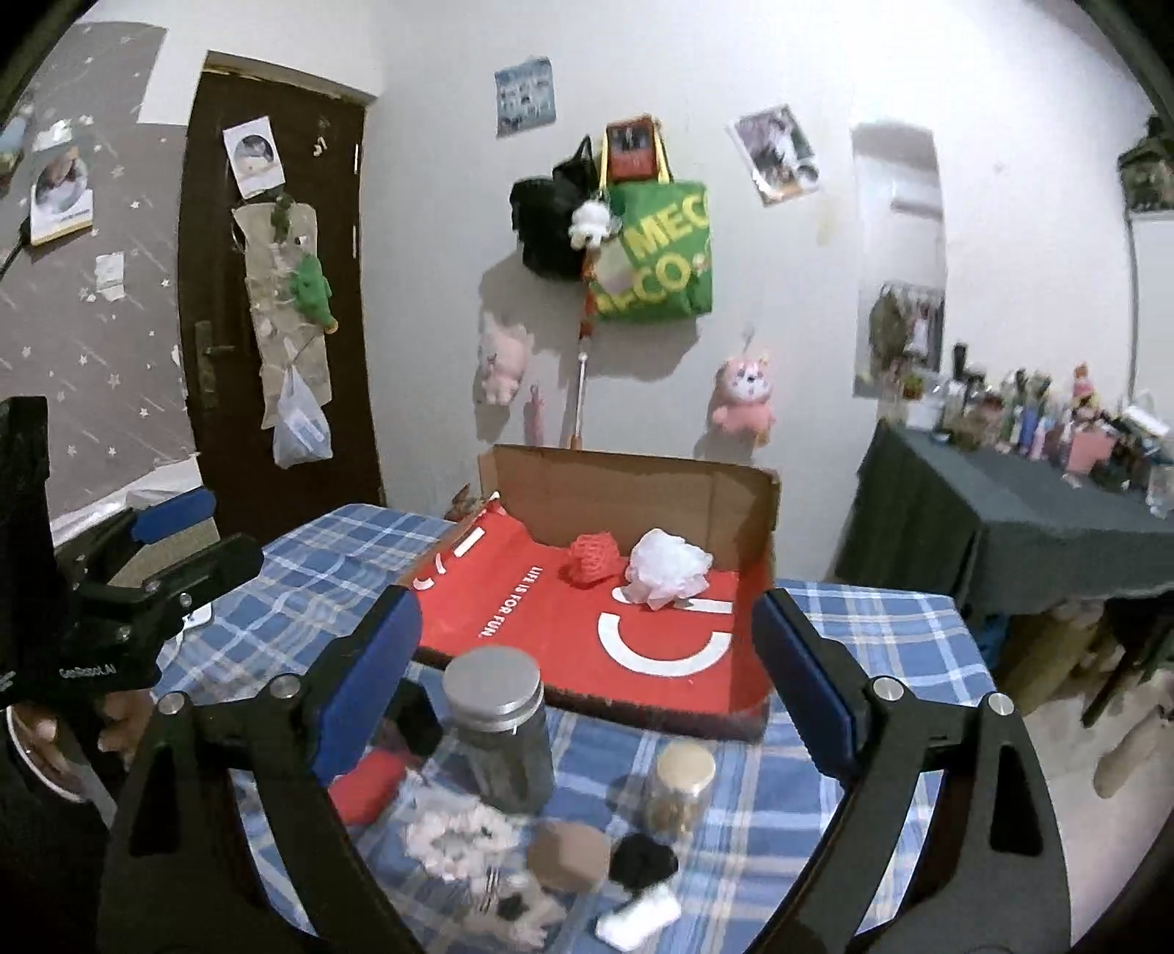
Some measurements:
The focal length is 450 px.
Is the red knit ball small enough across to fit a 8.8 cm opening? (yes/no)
yes
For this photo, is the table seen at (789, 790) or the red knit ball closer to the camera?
The table is in front.
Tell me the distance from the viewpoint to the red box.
That's 39.7 cm.
